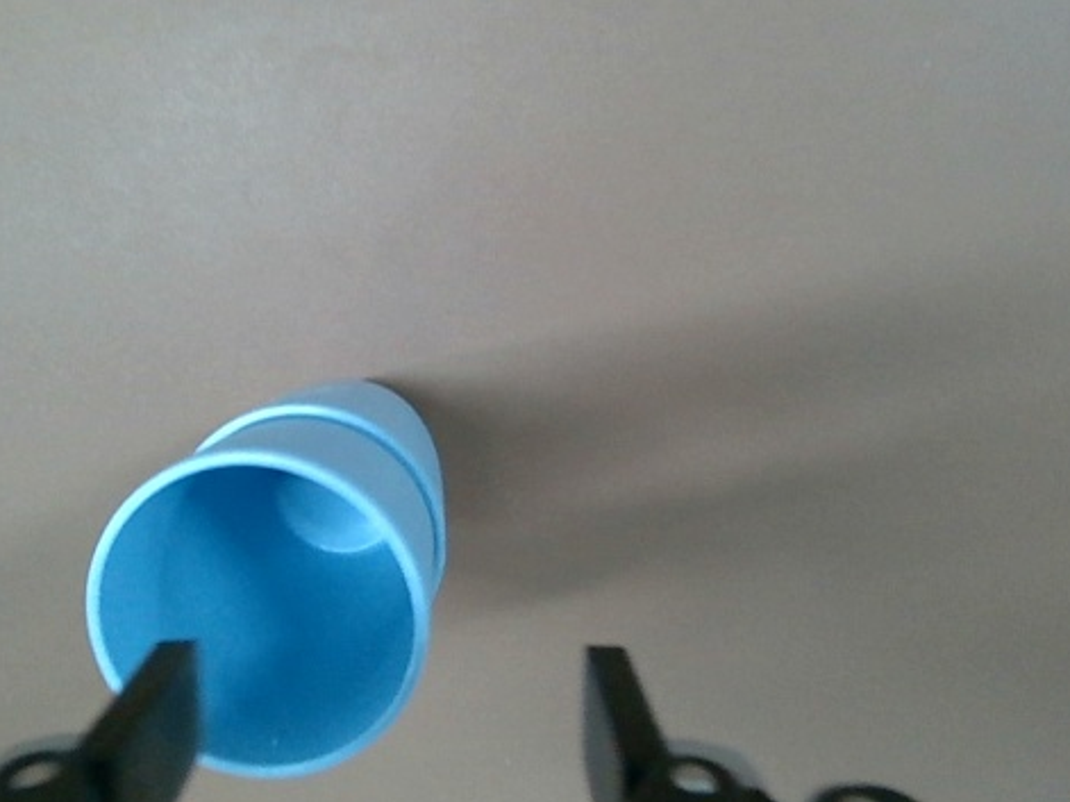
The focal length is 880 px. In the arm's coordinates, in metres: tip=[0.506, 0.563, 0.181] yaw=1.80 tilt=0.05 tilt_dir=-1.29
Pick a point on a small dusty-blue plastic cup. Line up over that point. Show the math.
Small dusty-blue plastic cup: pixel (285, 548)
Where the gripper would land: (416, 602)
Error right in the image ≈ -0.056 m
Error up in the image ≈ -0.021 m (as if seen from straight overhead; perspective puts the point's pixel above the landing spot)
Image right, in the arm's axes = (cos(yaw), sin(yaw)) = (cos(1.80), sin(1.80)) = (-0.227, 0.974)
Image up, in the arm's axes = (-sin(yaw), cos(yaw)) = (-0.974, -0.227)
Move = error right × image right + error up × image up = -0.056 × (-0.227, 0.974) + (-0.021) × (-0.974, -0.227) = (0.033, -0.050) m
Goal = tip + move = (0.506, 0.563) + (0.033, -0.050) = (0.539, 0.513) m
Distance to move = √(0.033² + (-0.050)²) = 0.060 m
Lined up to begin with (within 0.02 m)? 0.060 ≥ 0.02, so no
